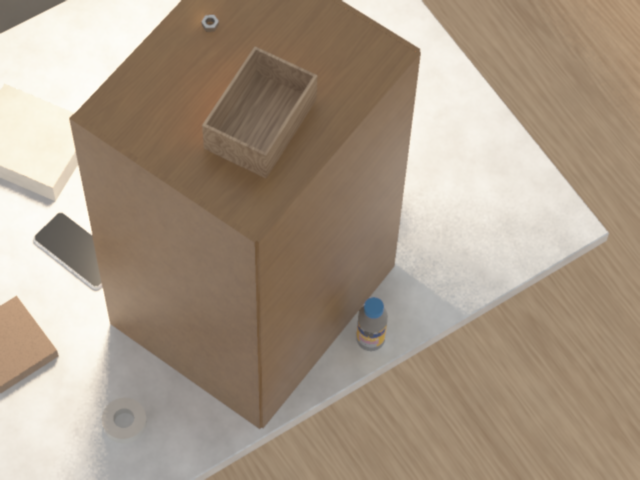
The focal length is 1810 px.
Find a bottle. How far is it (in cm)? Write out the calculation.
Pixel: (372, 325)
Edges: (358, 322), (386, 325)
Apparent span = √((386 - 358)² + (325 - 322)²) = 28 px
Actual span ≈ 4.3 cm
Depth = focal length · actual span / apparent span = 1810 · 4.3 / 28 = 278.0 cm
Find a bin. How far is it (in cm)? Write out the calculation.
Pixel: (260, 112)
Edges: (229, 159), (290, 63)
Apparent span = √((290 - 229)² + (159 - 63)²) = 114 px
Actual span ≈ 14.5 cm
Depth = focal length · actual span / apparent span = 1810 · 14.5 / 114 = 230.2 cm
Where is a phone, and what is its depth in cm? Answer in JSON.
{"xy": [70, 247], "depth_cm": 290.4}
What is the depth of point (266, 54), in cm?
228.5
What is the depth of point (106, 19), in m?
3.118
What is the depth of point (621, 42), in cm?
392.1
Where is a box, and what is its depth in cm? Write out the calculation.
Pixel: (35, 143)
Edges: (15, 183), (49, 102)
Apparent span = √((49 - 15)² + (183 - 102)²) = 88 px
Actual span ≈ 14.8 cm
Depth = focal length · actual span / apparent span = 1810 · 14.8 / 88 = 304.4 cm
